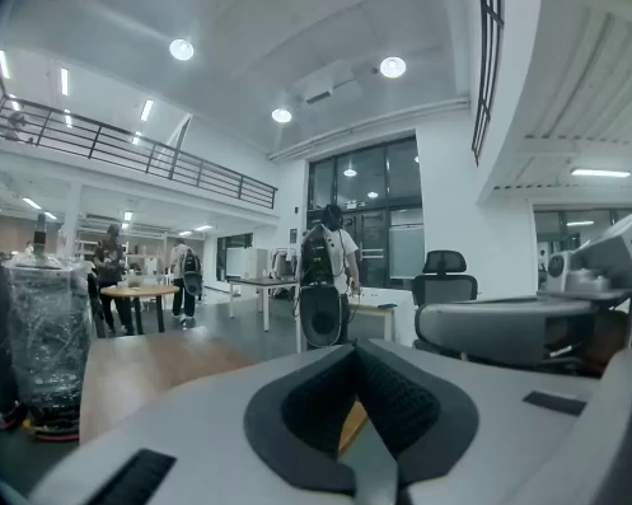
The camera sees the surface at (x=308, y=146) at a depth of 5.4 m.
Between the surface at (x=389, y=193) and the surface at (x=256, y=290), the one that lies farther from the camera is the surface at (x=256, y=290).
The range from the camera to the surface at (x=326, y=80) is 3.3 m.
